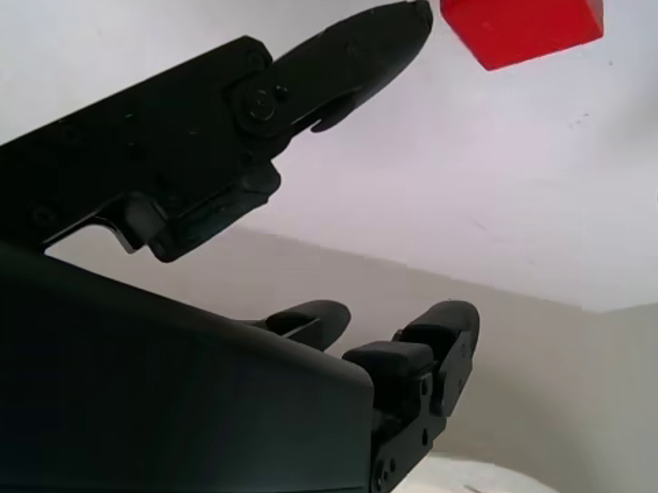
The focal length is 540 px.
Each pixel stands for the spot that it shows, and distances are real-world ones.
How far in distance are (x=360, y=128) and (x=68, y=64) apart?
203 mm

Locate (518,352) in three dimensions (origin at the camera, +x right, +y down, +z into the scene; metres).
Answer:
(0.336, 0.188, 0.952)

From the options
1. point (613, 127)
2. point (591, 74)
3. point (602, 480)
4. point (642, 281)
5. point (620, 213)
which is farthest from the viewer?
point (602, 480)

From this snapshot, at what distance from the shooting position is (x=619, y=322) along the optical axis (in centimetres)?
97.3

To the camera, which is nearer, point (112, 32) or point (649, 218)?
point (112, 32)

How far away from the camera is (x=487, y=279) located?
0.772 m

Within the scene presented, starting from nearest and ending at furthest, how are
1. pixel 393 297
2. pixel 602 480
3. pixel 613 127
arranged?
pixel 613 127 → pixel 393 297 → pixel 602 480

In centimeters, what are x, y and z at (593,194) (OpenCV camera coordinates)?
(22.7, -4.5, 45.6)

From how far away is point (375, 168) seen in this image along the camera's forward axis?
17.79 inches

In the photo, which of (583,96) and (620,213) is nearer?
(583,96)

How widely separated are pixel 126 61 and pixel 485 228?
381mm

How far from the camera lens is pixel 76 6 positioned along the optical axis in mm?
294

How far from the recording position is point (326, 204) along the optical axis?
21.66 inches

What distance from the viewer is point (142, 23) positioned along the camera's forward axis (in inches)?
11.96

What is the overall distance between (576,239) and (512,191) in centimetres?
14.7

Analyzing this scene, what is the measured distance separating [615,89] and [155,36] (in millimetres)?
274

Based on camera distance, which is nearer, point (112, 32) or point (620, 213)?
point (112, 32)

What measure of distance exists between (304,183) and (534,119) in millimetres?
220

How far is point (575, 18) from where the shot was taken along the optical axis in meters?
0.197

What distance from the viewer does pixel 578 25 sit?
20.0 centimetres

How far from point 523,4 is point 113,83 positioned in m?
0.283

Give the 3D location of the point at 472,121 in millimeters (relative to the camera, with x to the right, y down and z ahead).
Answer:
(98, -86, 365)

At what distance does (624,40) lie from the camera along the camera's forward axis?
273mm
